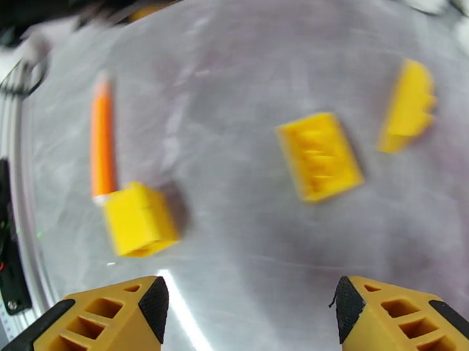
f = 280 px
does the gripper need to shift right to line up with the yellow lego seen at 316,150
Yes.
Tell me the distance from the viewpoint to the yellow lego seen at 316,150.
It's about 15.7 cm away.
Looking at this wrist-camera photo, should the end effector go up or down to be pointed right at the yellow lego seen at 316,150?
Up, as the camera sees it.
